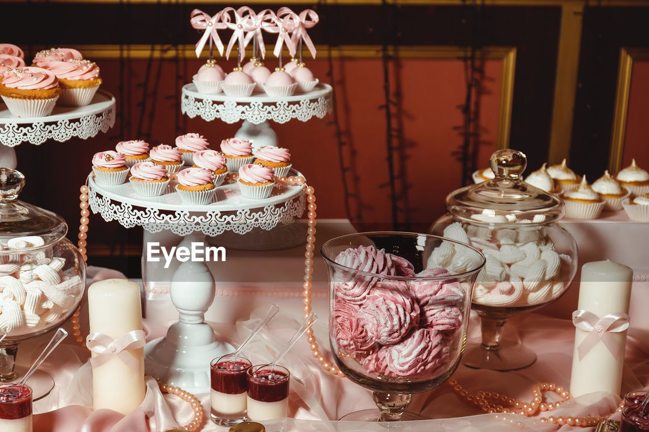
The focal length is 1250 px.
Checking: how far is the glass candy jar with lid at [2, 272] from the white pillar candle at [601, 302] (m)?
0.69 metres
Find the distance between the glass footed bowl and the camera. Use m.
1.26 metres
What depth does the camera see the surface at [560, 367] at (m)?
1.60 metres
What is the depth value of the white pillar candle at [601, 302] (m)?
1.46 metres
Report the depth value at the glass candy jar with lid at [2, 272]. Use m.
1.41 metres
